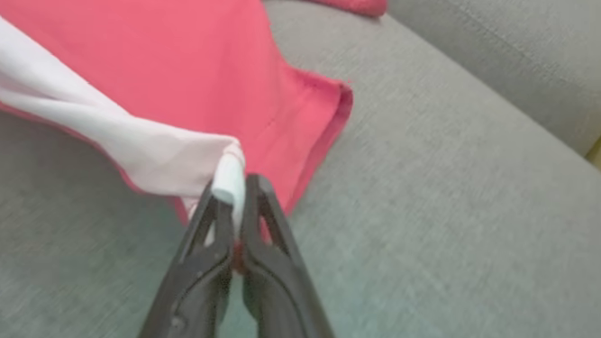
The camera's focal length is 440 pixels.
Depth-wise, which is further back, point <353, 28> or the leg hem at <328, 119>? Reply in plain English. Ranking point <353, 28> and the leg hem at <328, 119> by depth, the farther comes out as point <353, 28>.
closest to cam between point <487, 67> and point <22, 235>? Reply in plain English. Between point <487, 67> and point <22, 235>, the one closer to the camera is point <22, 235>.
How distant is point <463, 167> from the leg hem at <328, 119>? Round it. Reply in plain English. Point <463, 167> lies at a distance from the leg hem at <328, 119> of about 8 centimeters.
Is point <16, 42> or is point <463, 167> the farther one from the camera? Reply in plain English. Between point <16, 42> and point <463, 167>, the greater distance from the camera belongs to point <463, 167>.
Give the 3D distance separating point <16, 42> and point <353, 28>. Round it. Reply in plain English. The segment joining point <16, 42> and point <353, 28> has a length of 20 centimeters.
